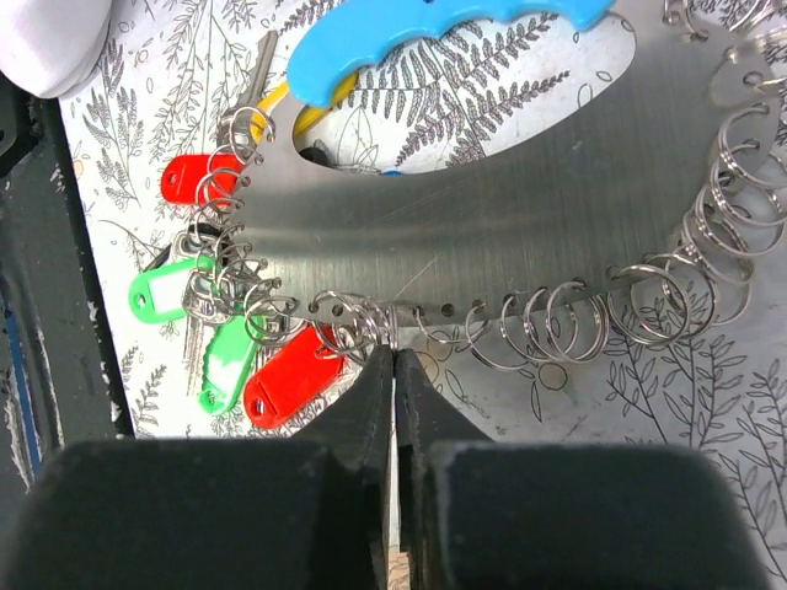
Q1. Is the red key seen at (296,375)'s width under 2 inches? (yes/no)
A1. Yes

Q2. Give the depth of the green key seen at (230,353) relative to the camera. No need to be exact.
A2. 7 inches

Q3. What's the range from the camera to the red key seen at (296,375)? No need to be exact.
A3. 7 inches

